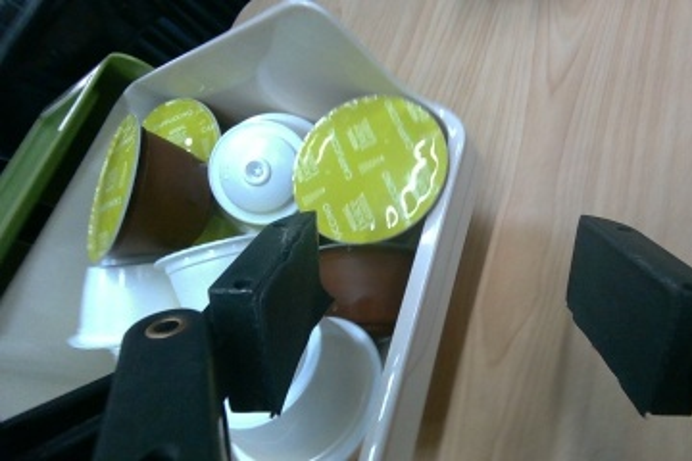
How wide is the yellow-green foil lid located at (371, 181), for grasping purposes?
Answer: 2 inches
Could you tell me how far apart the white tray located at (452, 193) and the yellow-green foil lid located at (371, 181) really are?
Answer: 1 inch
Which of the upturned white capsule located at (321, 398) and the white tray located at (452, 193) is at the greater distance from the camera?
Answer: the white tray
